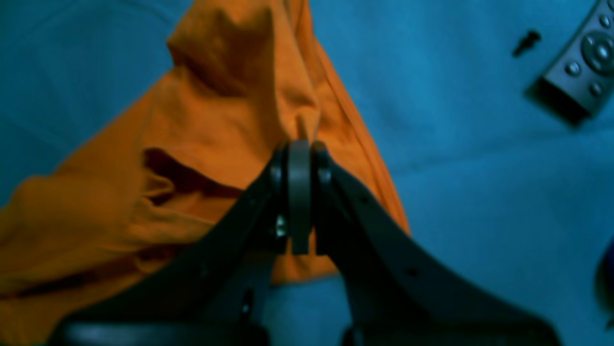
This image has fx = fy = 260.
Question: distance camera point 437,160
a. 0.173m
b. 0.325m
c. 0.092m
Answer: a. 0.173m

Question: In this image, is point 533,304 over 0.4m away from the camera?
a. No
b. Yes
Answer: a. No

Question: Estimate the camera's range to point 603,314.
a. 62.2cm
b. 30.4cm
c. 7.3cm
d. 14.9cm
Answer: d. 14.9cm

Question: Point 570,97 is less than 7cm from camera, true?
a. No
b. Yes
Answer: a. No

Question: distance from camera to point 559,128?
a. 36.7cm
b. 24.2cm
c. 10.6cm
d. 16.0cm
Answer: d. 16.0cm

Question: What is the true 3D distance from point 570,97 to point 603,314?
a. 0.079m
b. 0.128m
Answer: b. 0.128m

